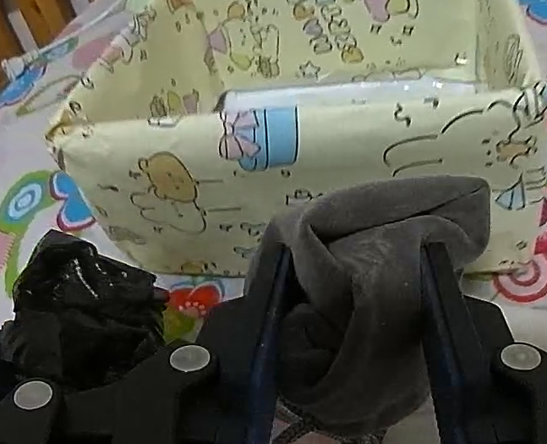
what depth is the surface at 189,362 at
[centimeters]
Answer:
The surface at 189,362 sits about 8.4 centimeters away.
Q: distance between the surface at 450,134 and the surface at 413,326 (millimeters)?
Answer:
Roughly 71 millimeters.
